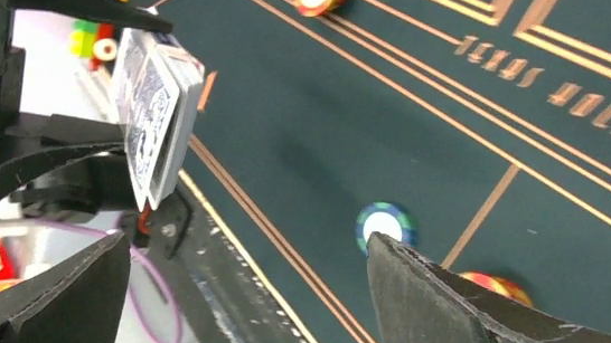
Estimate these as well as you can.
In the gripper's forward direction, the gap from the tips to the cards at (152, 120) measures 0.097 metres.
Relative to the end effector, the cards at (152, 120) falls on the left.
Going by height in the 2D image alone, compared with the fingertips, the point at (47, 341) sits lower.
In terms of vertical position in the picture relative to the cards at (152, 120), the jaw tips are further down.
